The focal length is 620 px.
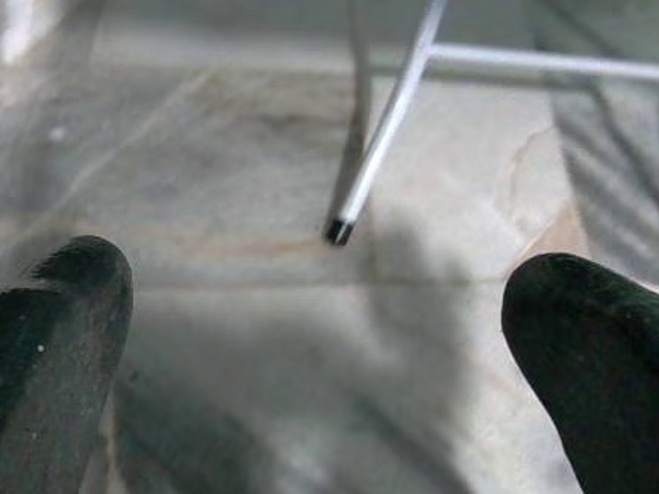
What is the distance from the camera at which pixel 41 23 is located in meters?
0.820

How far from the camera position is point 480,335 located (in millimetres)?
790

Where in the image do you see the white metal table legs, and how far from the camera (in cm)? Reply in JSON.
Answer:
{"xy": [394, 108], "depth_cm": 76.4}

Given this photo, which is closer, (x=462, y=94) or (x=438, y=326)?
(x=438, y=326)

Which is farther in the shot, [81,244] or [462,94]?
[462,94]

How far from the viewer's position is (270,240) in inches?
30.66

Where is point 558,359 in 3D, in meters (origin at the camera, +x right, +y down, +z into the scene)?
(0.032, 0.016, 0.091)

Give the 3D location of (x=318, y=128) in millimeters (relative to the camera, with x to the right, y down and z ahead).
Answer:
(-15, -164, 852)

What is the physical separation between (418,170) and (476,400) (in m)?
0.310

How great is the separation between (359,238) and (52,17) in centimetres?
53.3

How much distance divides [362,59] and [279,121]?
169 mm

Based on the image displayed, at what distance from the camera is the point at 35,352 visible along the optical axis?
0.208 ft

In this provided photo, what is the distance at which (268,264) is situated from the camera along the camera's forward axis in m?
0.766

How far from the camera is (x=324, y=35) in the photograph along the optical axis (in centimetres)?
90.7

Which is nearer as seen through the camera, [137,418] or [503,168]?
[137,418]

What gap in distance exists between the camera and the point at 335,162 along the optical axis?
83.7 centimetres

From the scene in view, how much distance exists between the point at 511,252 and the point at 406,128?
0.223 meters

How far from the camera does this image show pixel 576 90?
97.0 cm
